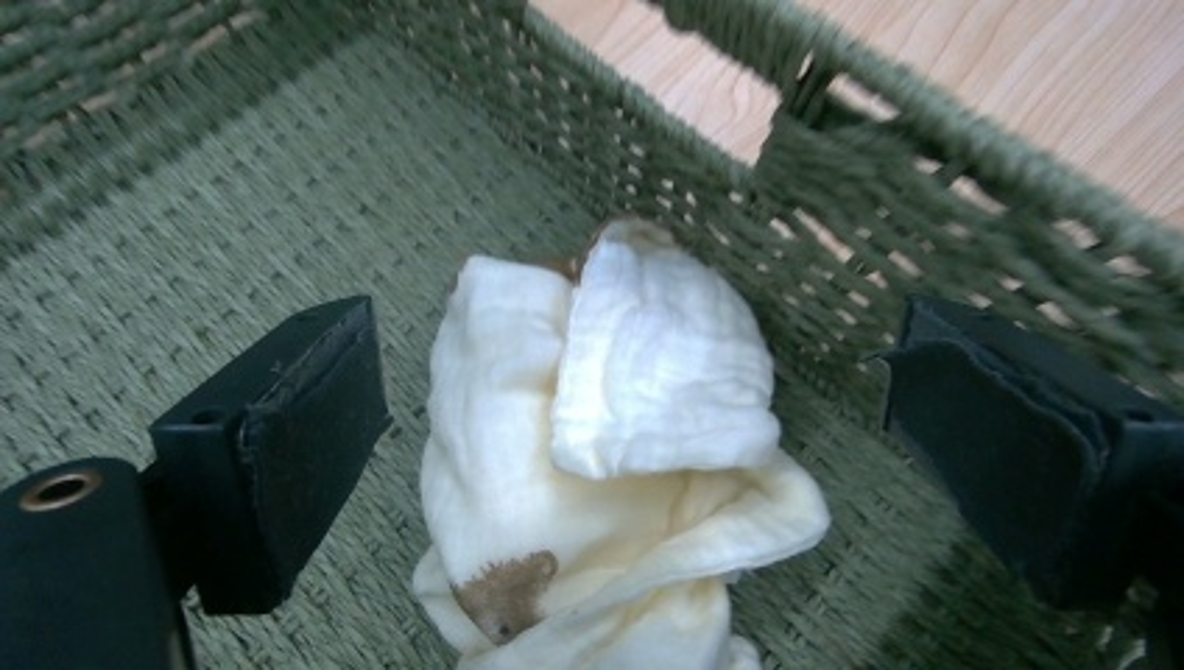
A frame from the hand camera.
Question: From this vantage point, how far off is the brown stain at [498, 593] (m)?
Answer: 0.139 metres

Question: From this vantage point, how far off is the white cloth at [576, 565] (m)?
Answer: 0.143 metres

Question: From this vantage point, how far off is the basket at [272, 154] (m)?
Answer: 0.238 metres

